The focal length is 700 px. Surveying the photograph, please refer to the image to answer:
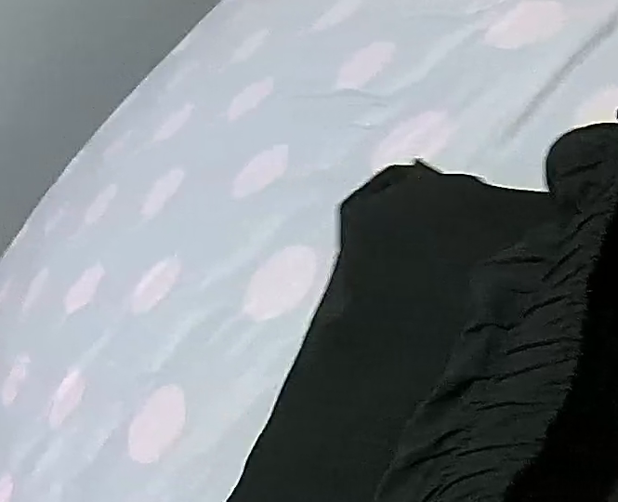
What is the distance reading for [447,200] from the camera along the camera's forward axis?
0.408 meters

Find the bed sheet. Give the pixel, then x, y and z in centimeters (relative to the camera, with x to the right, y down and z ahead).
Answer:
[230,159], at (-8.1, -9.3, 70.3)

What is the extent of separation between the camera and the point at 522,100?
0.451m

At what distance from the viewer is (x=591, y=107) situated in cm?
40.4

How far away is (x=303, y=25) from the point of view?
82.5 cm

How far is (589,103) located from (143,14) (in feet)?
5.544

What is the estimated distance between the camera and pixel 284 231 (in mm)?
545

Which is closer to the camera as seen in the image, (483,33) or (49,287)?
(483,33)

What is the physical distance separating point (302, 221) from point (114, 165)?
1.773 ft

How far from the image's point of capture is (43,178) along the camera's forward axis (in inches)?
74.15

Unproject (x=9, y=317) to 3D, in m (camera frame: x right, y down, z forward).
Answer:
(-0.440, 0.076, 0.954)

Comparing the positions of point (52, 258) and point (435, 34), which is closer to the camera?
point (435, 34)

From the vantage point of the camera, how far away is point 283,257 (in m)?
0.524

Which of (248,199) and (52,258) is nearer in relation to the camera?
(248,199)

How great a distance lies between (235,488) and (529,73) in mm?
336

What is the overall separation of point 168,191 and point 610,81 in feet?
1.640

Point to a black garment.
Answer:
[527, 363]

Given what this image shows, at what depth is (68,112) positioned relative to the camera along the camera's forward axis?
1858mm

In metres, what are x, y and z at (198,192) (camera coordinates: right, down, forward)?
(-0.113, -0.061, 0.704)
